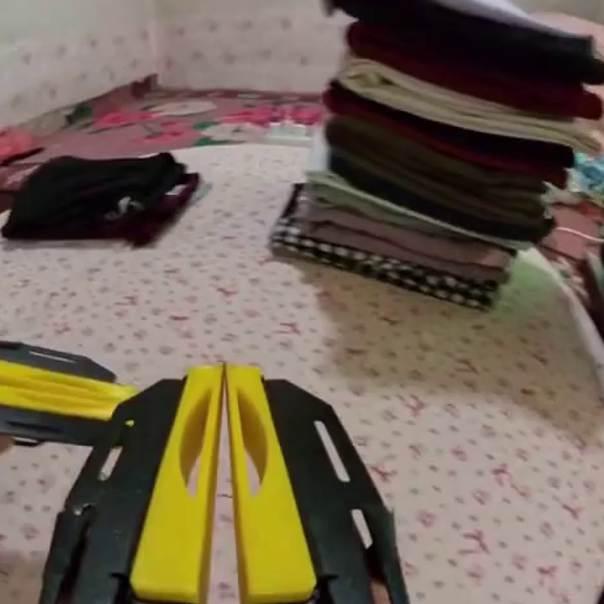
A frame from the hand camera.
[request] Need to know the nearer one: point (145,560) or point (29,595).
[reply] Point (145,560)
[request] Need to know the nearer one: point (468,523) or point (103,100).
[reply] Point (468,523)
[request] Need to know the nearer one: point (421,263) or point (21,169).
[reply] Point (421,263)
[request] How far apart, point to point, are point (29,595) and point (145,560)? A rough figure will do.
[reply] 0.31 m
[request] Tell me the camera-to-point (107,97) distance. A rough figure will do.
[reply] 2.17 m
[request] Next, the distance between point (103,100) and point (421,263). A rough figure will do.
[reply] 2.58 m
